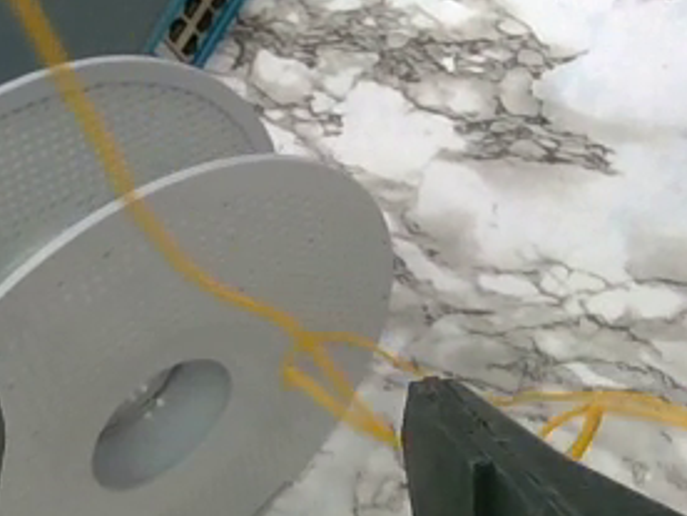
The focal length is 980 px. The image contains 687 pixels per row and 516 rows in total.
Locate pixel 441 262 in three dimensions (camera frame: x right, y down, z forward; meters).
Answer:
(0.040, 0.002, 0.411)

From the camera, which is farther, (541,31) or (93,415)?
(541,31)

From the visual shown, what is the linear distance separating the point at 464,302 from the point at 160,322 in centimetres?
16.2

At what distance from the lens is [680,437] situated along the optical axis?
35.4 cm

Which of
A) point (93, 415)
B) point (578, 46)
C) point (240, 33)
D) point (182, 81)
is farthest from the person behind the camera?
point (240, 33)

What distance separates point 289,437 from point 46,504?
4.36 inches

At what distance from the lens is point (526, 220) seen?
40.5 centimetres

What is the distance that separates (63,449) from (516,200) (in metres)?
0.216

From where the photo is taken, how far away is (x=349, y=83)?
0.462m

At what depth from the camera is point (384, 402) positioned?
0.397 metres

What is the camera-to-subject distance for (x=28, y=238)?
0.991 ft

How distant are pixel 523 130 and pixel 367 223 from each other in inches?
4.94

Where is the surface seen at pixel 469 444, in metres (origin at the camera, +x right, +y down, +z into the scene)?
(0.014, 0.022, 0.115)

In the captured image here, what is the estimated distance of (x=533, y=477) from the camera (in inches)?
4.01

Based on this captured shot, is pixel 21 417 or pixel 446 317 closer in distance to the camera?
pixel 21 417

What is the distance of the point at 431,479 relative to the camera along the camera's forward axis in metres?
0.137

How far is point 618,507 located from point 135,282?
0.596ft

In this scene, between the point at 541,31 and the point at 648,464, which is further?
the point at 541,31

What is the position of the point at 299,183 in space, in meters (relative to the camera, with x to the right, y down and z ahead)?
(-0.013, -0.022, 0.285)

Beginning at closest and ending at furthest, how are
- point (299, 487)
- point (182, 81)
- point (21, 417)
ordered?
point (21, 417) → point (182, 81) → point (299, 487)

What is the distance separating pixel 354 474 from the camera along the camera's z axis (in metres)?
0.391

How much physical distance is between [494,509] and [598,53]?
34.9 centimetres

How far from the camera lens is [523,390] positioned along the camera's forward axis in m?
0.380
